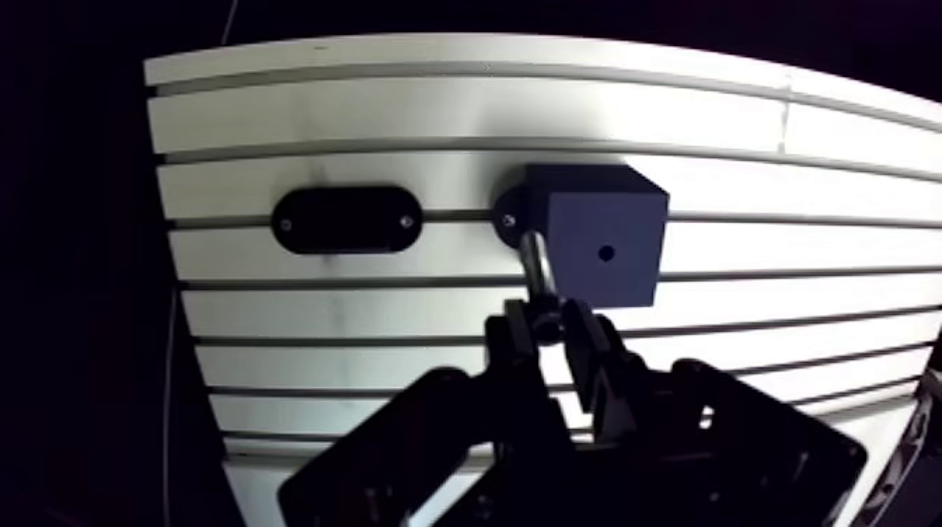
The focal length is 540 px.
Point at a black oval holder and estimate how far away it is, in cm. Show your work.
Location: (331, 220)
Opposite edges: (271, 222), (422, 218)
Span in the image = sqrt((422 - 271)^2 + (222 - 218)^2) = 151 px
Physical span ≈ 10.3 cm
Distance from the camera = focal length * physical span / span in the image = 540 * 10.3 / 151 = 36.8 cm
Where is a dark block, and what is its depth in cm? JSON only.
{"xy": [596, 203], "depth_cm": 29.5}
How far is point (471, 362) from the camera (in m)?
0.417
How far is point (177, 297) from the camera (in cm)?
38.7
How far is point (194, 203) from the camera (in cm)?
35.5
